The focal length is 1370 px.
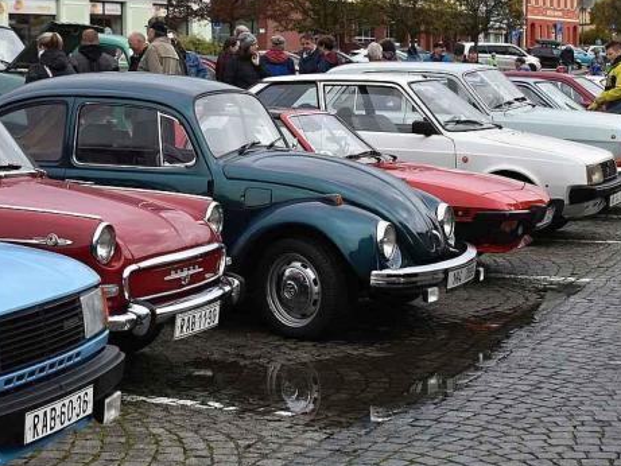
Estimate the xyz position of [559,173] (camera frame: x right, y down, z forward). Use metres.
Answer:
(2.52, -0.61, 13.88)

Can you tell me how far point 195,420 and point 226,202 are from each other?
2383 millimetres

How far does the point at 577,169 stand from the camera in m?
13.9

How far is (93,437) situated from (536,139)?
8447 mm

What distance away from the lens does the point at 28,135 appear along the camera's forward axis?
382 inches

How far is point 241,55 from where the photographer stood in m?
18.0

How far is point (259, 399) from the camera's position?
7.69m

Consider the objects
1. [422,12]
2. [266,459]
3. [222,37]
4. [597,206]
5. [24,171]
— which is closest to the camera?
[266,459]

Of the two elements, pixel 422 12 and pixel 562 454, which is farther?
pixel 422 12

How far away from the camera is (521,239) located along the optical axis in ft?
37.2

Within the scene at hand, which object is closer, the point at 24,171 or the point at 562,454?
the point at 562,454

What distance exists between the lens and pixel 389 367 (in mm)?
8556

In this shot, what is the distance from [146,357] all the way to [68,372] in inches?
129

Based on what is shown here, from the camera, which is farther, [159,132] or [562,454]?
[159,132]

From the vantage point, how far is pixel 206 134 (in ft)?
31.1

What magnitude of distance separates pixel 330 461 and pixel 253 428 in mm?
694

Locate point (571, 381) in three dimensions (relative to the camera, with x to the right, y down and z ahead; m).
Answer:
(1.53, 0.87, 8.13)

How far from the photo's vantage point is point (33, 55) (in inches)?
805

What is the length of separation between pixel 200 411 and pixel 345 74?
7093 millimetres

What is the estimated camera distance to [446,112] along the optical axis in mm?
14030

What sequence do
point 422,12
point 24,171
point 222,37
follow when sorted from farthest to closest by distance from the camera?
point 422,12 → point 222,37 → point 24,171

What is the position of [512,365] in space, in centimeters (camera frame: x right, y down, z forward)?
(125, 82, 860)

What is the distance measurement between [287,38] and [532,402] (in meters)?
61.8
